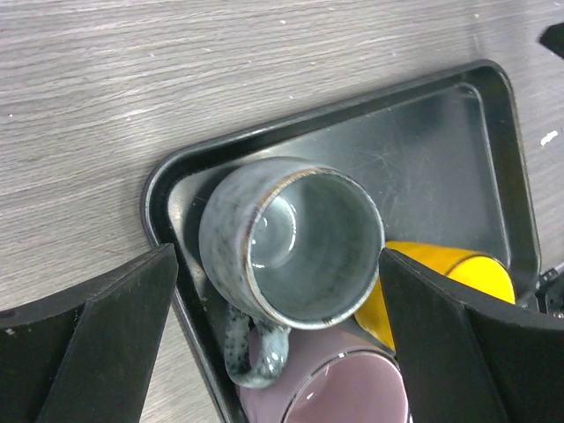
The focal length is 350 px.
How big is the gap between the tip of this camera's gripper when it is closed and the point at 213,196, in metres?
0.058

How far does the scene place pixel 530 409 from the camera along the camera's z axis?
0.208 feet

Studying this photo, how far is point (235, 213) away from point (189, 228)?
0.249 feet

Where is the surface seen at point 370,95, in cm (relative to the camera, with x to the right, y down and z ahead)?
(6.4, -8.5, 24.9)

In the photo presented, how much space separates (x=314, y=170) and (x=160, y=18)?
0.144m

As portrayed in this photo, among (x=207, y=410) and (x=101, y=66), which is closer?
(x=101, y=66)

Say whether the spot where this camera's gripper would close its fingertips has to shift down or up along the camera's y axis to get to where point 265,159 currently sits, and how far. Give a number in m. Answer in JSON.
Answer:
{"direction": "up", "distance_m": 0.047}

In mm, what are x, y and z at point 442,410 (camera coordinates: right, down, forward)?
(43, 53, 91)

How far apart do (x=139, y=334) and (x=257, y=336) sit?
11.0 cm

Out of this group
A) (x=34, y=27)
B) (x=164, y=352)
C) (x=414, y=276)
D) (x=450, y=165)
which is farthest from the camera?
(x=450, y=165)

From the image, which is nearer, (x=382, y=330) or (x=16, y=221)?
(x=16, y=221)

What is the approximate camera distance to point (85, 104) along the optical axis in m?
0.197

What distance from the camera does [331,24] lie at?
261 millimetres

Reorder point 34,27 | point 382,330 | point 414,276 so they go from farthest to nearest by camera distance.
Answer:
point 382,330, point 34,27, point 414,276

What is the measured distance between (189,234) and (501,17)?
1.212 feet

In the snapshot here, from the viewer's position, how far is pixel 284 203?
0.240m

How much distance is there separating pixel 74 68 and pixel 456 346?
0.742ft

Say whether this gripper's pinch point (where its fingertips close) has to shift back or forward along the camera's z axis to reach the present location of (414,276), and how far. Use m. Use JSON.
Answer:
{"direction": "back", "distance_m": 0.040}

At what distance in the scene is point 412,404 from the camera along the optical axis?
0.111 metres

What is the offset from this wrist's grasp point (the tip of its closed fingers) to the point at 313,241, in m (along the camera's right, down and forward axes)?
(0.024, 0.002, 0.089)

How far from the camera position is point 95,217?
20.3 cm

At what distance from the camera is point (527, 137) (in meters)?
0.370

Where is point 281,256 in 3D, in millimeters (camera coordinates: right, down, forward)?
(0, 30, 243)

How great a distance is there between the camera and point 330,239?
0.226 m

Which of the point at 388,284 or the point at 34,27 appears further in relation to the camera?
the point at 34,27

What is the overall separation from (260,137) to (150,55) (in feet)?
0.275

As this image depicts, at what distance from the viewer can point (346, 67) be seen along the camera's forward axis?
26.9cm
